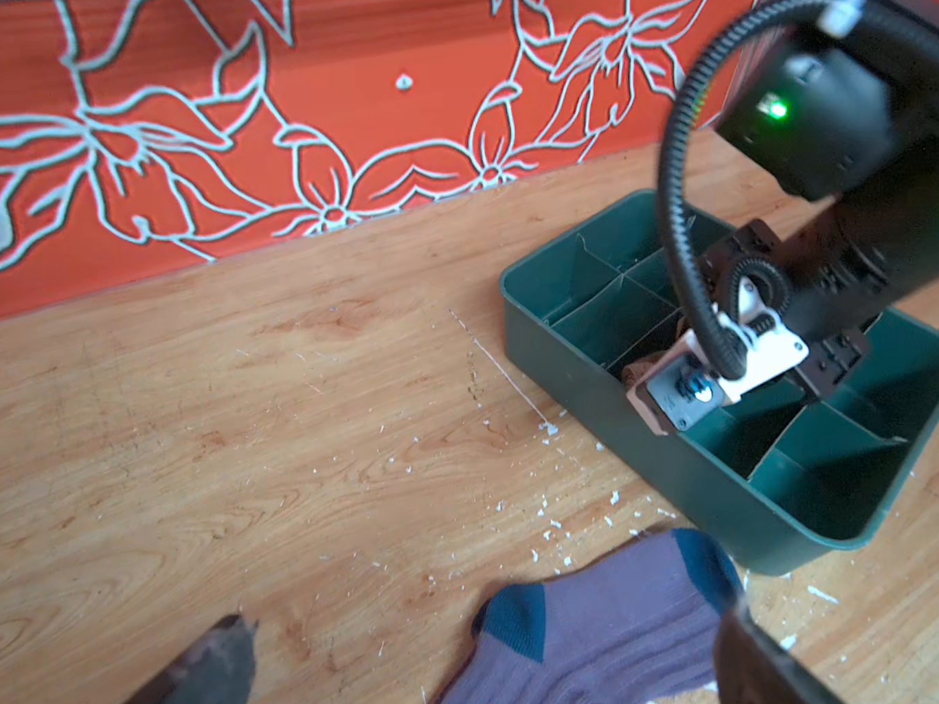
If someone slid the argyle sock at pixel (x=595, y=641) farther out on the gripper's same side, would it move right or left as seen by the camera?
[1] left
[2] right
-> [2] right
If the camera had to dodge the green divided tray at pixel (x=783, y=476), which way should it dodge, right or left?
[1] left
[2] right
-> [1] left
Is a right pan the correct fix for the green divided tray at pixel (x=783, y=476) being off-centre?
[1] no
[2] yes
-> [2] yes
